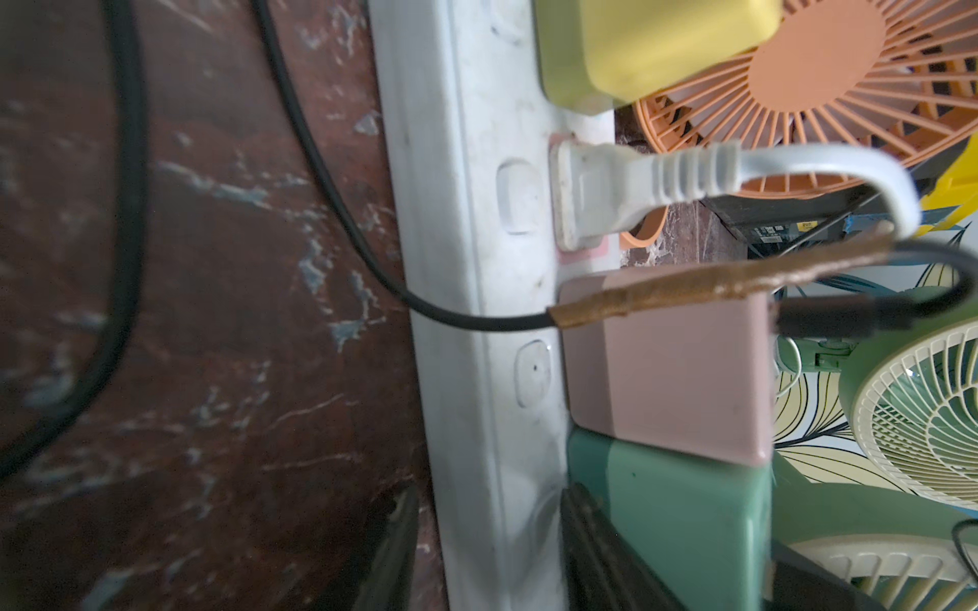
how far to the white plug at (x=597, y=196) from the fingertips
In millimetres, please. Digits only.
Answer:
83
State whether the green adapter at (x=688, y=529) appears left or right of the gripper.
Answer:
right
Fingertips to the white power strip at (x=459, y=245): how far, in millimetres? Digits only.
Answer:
66
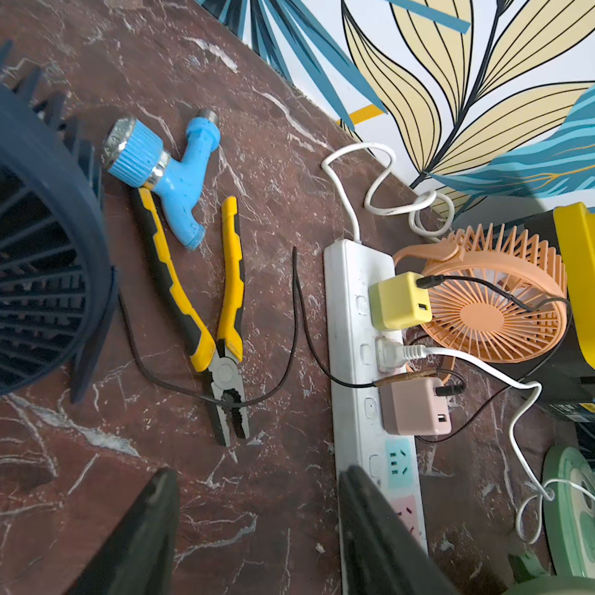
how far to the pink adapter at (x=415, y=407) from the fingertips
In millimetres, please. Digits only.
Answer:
227
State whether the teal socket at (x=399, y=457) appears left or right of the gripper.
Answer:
right
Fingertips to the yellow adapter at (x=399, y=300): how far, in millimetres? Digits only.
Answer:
244
